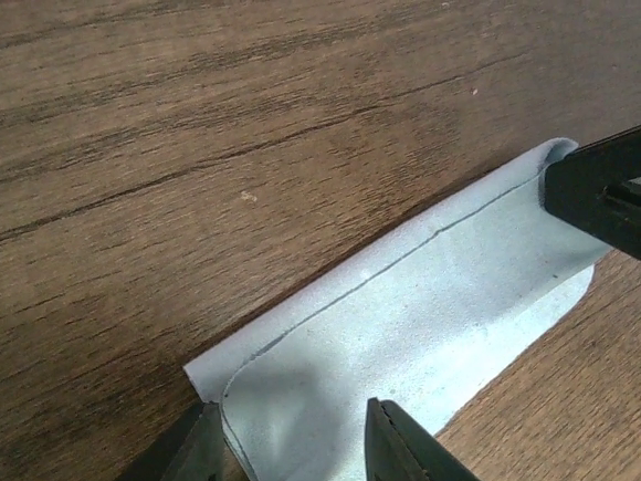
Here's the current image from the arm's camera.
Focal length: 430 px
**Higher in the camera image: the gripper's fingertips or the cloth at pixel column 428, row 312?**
The cloth at pixel column 428, row 312

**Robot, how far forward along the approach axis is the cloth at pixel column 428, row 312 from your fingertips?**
31 millimetres

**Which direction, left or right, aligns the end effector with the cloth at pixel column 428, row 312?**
Right

